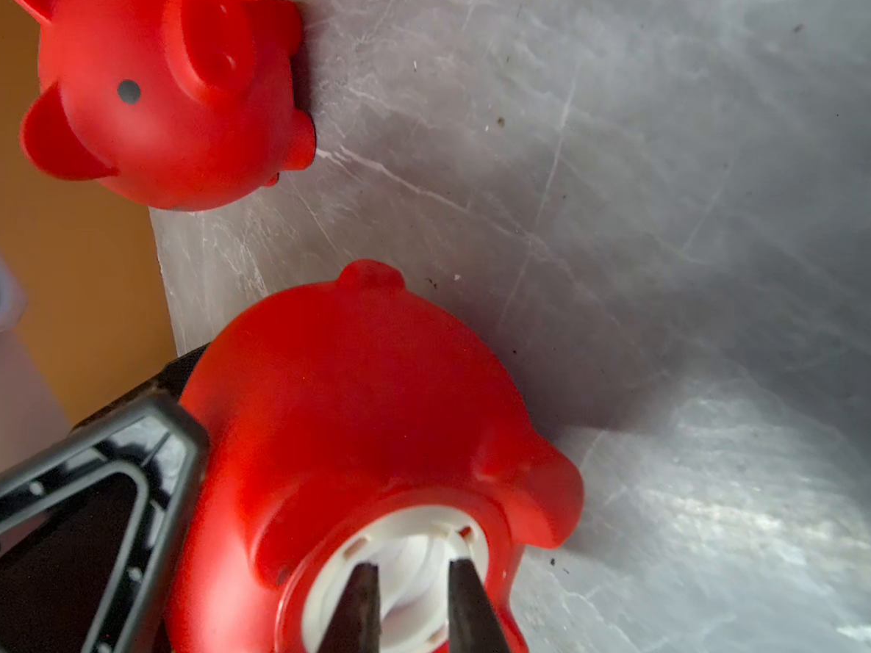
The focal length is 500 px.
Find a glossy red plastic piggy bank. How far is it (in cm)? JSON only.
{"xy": [381, 457], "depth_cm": 10.1}
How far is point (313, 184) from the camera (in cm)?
24.7
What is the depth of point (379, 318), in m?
0.12
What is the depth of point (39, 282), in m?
0.57
